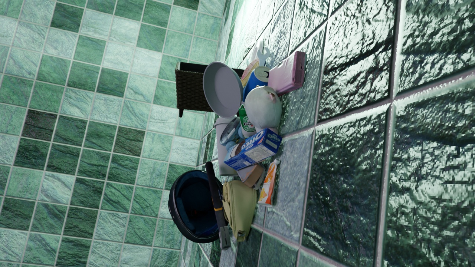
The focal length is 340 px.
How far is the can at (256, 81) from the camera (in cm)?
114.2
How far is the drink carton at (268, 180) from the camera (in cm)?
90.5
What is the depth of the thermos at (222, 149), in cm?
133.6
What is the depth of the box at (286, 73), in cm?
94.7
